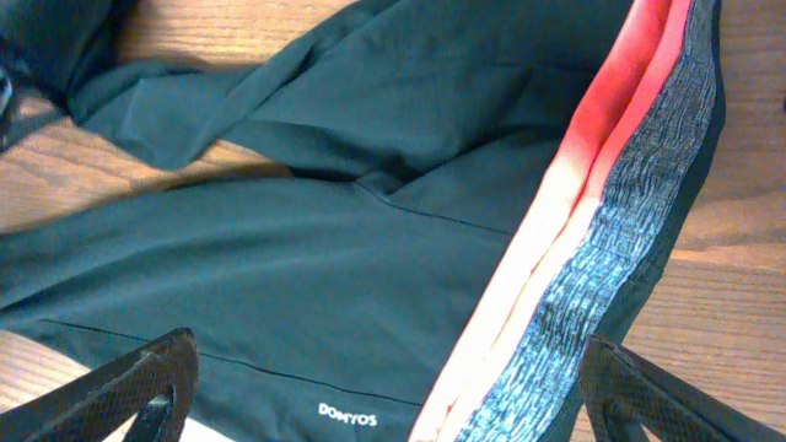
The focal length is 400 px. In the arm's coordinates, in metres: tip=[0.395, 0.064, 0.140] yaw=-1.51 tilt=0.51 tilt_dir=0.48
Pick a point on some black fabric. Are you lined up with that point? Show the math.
Black fabric: at (321, 269)
Spot straight below the gripper: (445, 285)
Gap right in the picture ~ -0.081 m
Gap up in the picture ~ 0.008 m
Picture right, in the arm's axes = (cos(yaw), sin(yaw)) = (cos(-1.51), sin(-1.51)) = (0.061, -0.998)
Picture up, in the arm's axes = (-sin(yaw), cos(yaw)) = (0.998, 0.061)
Move = gap right * picture right + gap up * picture up = -0.081 * (0.061, -0.998) + 0.008 * (0.998, 0.061) = (0.003, 0.081) m
Goal = tip + move = (0.395, 0.064) + (0.003, 0.081) = (0.398, 0.145) m
Length of the move = sqrt(0.003**2 + 0.081**2) = 0.081 m
Lined up (within 0.02 m)? 0.081 >= 0.02, so no
